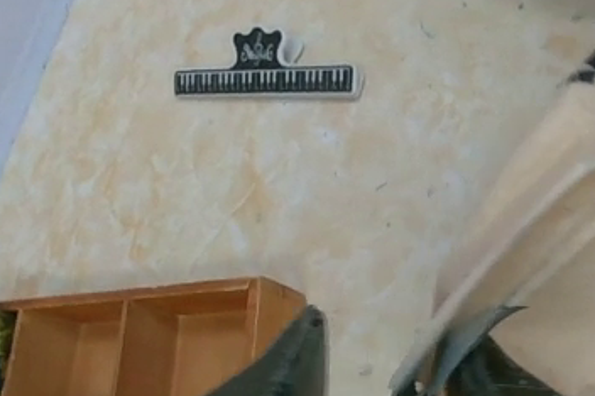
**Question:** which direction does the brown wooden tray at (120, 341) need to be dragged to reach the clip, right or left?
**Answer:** right

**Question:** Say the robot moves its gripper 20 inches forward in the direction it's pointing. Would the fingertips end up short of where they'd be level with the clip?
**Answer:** No

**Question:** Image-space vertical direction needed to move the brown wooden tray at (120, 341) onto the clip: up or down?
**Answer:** up

